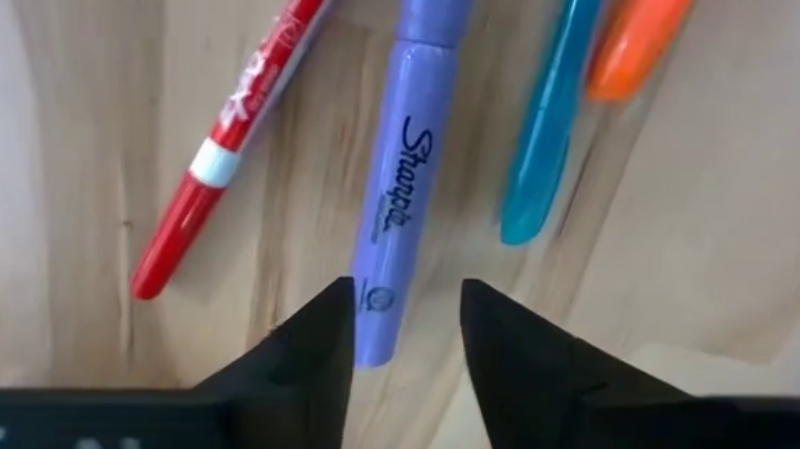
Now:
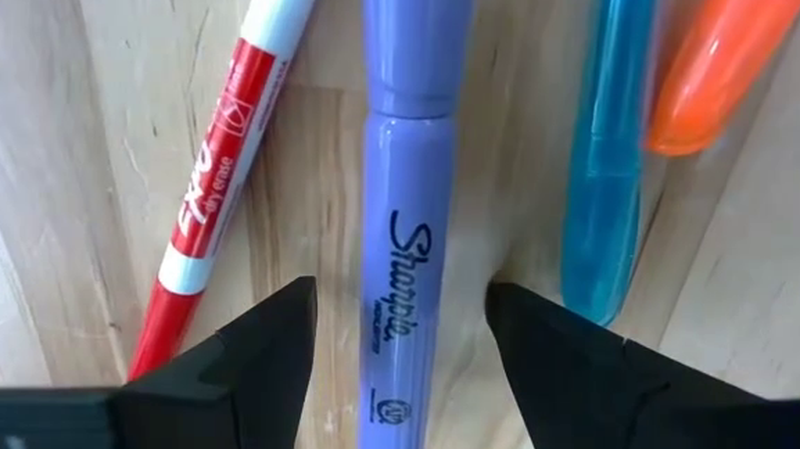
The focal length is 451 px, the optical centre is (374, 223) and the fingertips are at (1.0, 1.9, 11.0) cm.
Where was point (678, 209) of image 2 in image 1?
[603, 154]
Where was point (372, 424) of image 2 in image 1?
[361, 312]
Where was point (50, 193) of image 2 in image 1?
[96, 89]
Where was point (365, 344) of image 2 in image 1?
[365, 234]
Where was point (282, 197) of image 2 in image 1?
[305, 117]
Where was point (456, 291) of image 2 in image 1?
[436, 211]
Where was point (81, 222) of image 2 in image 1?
[118, 120]
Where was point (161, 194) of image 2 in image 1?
[199, 103]
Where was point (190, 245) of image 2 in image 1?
[227, 139]
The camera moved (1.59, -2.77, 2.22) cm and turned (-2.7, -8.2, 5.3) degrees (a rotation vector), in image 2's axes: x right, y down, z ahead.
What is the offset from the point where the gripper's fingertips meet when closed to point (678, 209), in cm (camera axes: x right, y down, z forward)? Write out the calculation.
In image 1: (603, 154)
Lens distortion: small
Corrected for the turn = (603, 154) rotated by (2.7, 8.2, -5.3) degrees = (685, 99)
Shift in y = 99 - 209 = -110 px
Pixels from centre = 99 - 223 = -124 px
Depth = (focal length * move down - pixels from centre * move ahead) / shift = (451 * (-2.77) - (-124) * 2.22) / (-110) = (-1249.27 - (-275.28)) / (-110) = -973.99 / (-110) = 8.9 cm
Right of the camera = (x - centre x) * depth / focal length = (678 - 374) * 8.9 / 451 = 6.0 cm
Down from the camera = (y - centre y) * depth / focal length = (209 - 223) * 8.9 / 451 = -0.3 cm
Offset = (right, down, depth) - fingertips = (6.0, -0.3, 8.9) - (1.0, 1.9, 11.0) = (5.0, -2.2, -2.1) cm
Between the fingers? no
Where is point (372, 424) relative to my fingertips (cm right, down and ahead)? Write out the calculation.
In image 1: (361, 312)
Lens distortion: small
Corrected for the turn = (361, 312) rotated by (2.7, 8.2, -5.3) degrees = (433, 289)
Shift in y = 289 - 424 = -135 px
Pixels from centre = 289 - 223 = 66 px
Depth = (focal length * move down - pixels from centre * move ahead) / shift = (451 * (-2.77) - 66 * 2.22) / (-135) = (-1249.27 - 146.52) / (-135) = -1395.79 / (-135) = 10.3 cm
Right of the camera = (x - centre x) * depth / focal length = (372 - 374) * 10.3 / 451 = 0.0 cm
Down from the camera = (y - centre y) * depth / focal length = (424 - 223) * 10.3 / 451 = 4.6 cm
Offset = (right, down, depth) - fingertips = (0.0, 4.6, 10.3) - (1.0, 1.9, 11.0) = (-1.0, 2.7, -0.7) cm
Between the fingers? no
